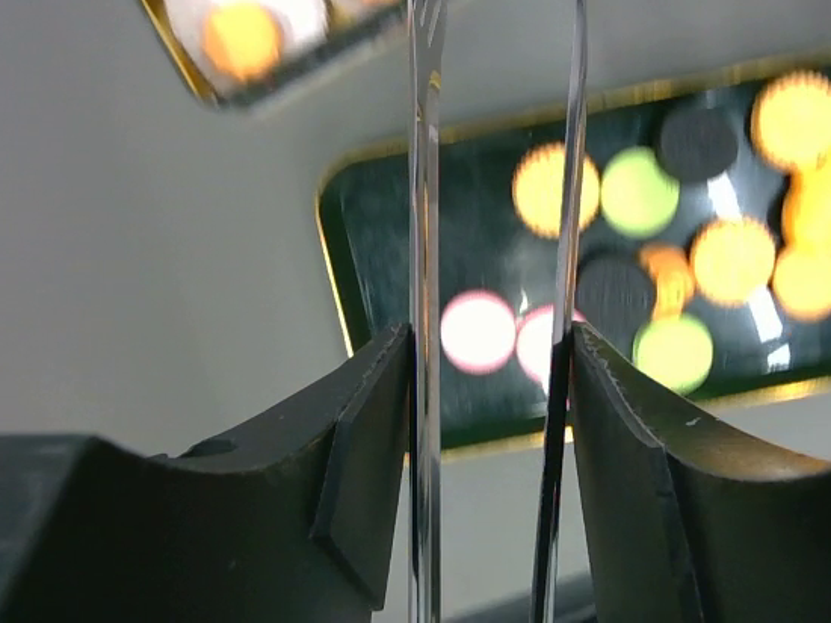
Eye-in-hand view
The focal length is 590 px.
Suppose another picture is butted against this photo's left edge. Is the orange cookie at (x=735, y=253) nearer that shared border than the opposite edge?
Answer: no
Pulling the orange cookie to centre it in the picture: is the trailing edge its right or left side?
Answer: right
